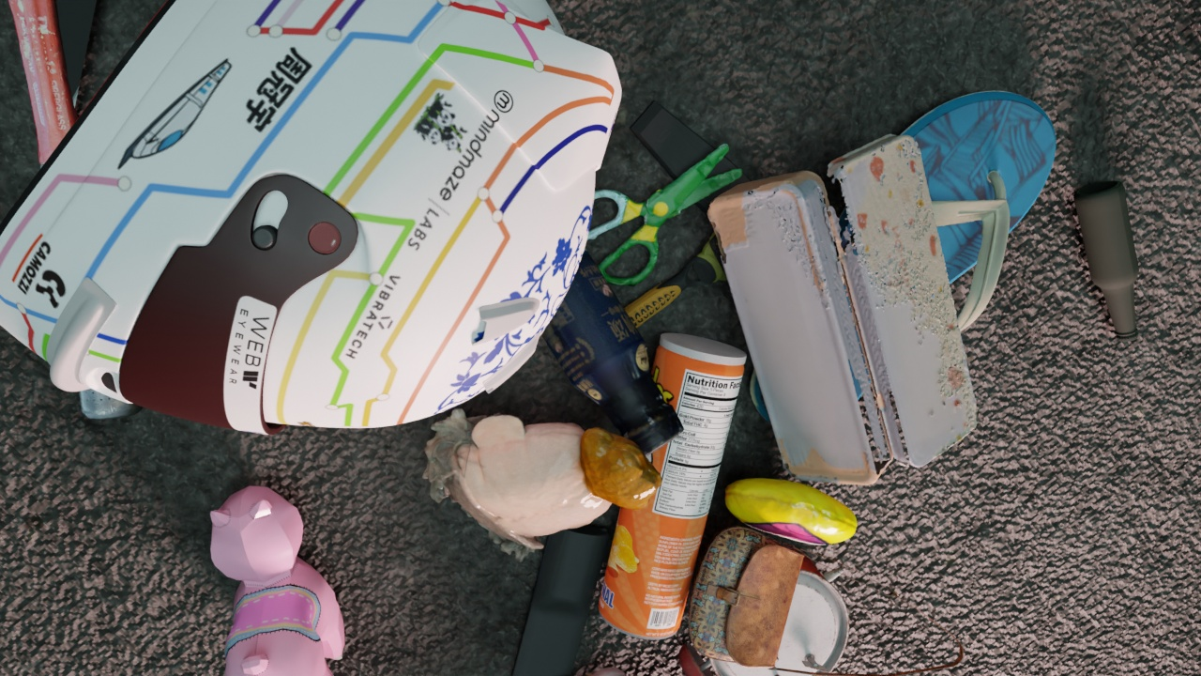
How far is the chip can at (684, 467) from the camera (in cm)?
61.8
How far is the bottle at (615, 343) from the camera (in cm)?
56.8
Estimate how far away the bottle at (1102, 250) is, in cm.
64.7
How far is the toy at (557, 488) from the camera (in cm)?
57.2
